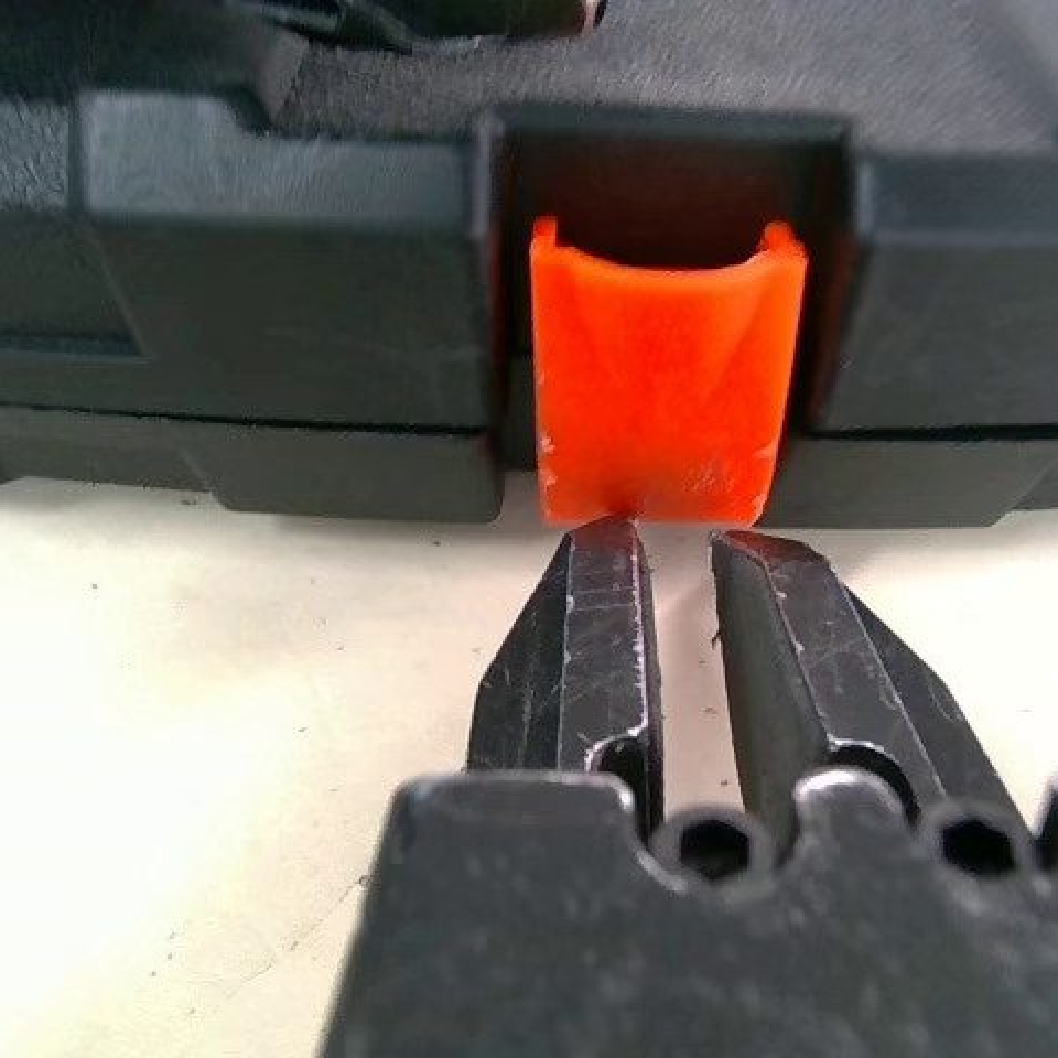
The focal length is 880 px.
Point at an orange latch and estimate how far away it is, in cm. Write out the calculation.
Pixel: (660, 364)
Opposite edges: (537, 370), (791, 372)
Size in the image = sqrt((791 - 537)^2 + (372 - 370)^2) = 254 px
Physical size ≈ 2.4 cm
Distance from the camera = focal length * physical size / size in the image = 880 * 2.4 / 254 = 8.3 cm
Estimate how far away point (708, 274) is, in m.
0.076
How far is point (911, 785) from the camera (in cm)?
6.1
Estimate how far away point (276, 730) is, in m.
0.109
